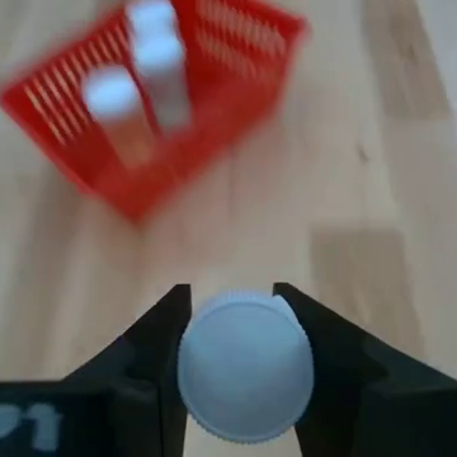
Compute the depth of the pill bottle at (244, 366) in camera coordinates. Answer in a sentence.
The camera is 8.2 cm from the pill bottle at (244, 366).
